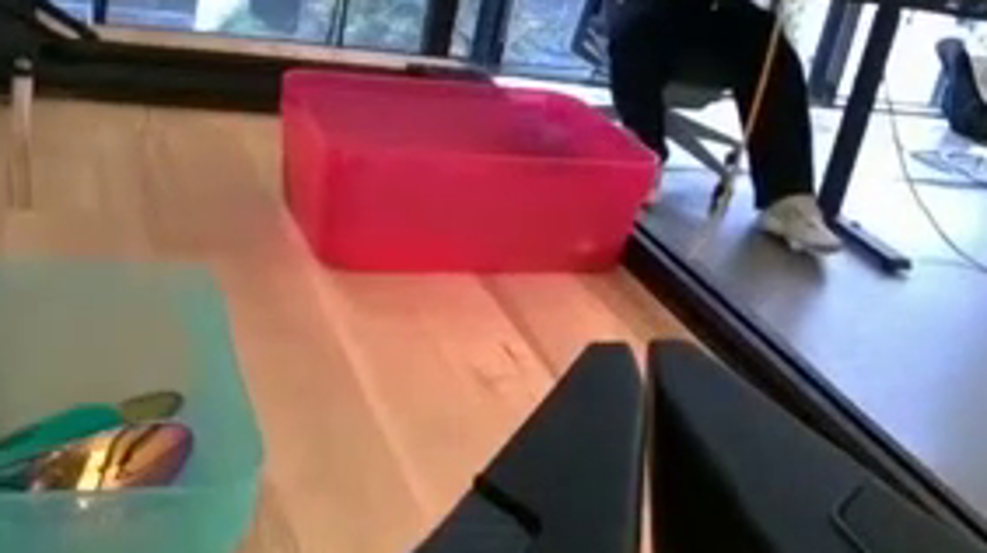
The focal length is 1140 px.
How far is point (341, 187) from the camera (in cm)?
54.2
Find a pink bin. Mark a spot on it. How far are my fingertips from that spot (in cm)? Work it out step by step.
Where the fingertips would meet: pixel (645, 384), depth ≈ 10.9 cm
Pink bin: pixel (449, 176), depth ≈ 55.9 cm
Ahead = object depth - fingertip depth = 55.9 - 10.9 = 45.0 cm
Right of the fingertips ≈ -5.3 cm
Down from the fingertips ≈ -2.6 cm
Straight-line distance = sqrt(ahead^2 + right^2 + down^2) = sqrt(45.0^2 + (-5.3)^2 + (-2.6)^2) = 45.4 cm
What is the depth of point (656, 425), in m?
0.087
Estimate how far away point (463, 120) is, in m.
0.683
